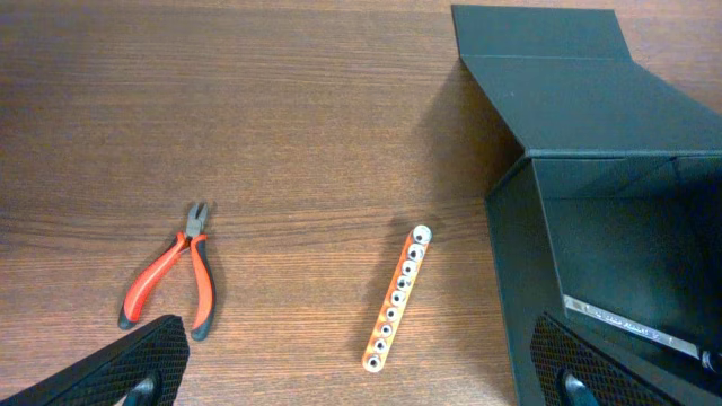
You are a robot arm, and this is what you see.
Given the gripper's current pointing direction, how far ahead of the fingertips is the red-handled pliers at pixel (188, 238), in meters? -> approx. 0.183 meters
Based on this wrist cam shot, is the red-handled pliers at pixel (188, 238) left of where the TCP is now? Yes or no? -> yes
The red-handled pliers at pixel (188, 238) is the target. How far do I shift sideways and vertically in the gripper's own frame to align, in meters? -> left by 0.141 meters / down by 0.084 meters
